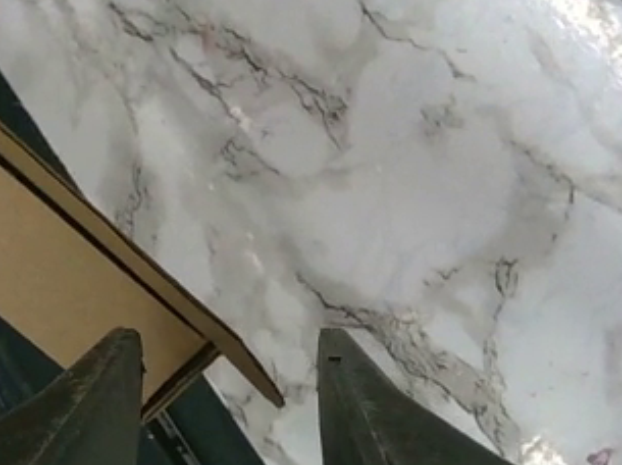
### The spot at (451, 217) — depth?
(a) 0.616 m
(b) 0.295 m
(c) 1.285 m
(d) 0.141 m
(b) 0.295 m

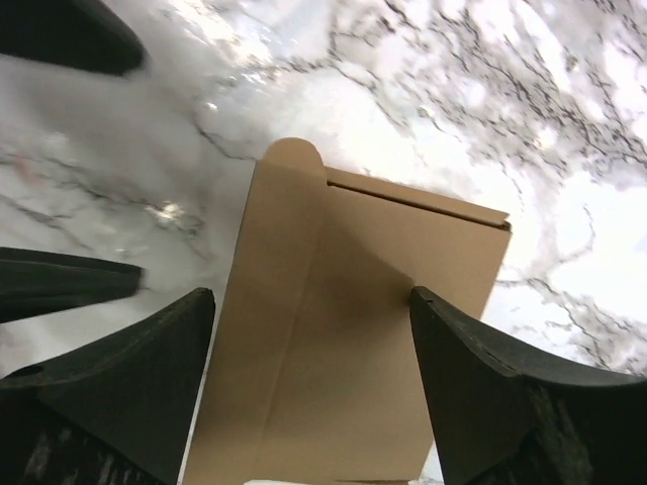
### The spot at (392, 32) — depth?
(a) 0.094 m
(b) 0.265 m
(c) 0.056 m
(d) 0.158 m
(d) 0.158 m

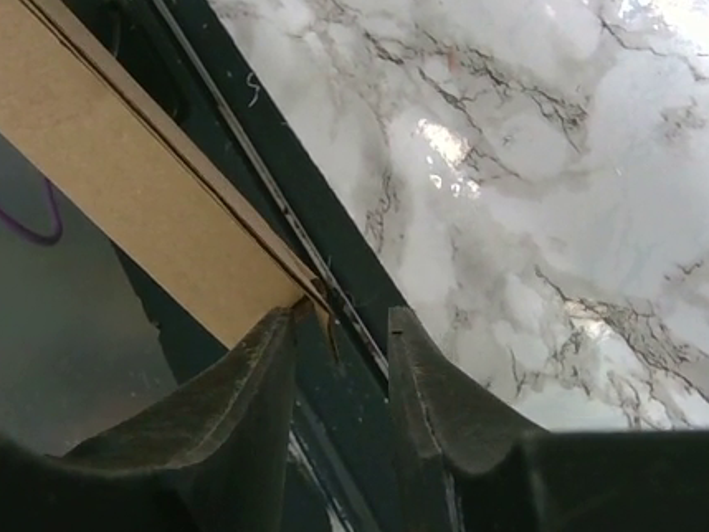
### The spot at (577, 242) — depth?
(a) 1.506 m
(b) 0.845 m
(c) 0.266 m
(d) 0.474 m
(c) 0.266 m

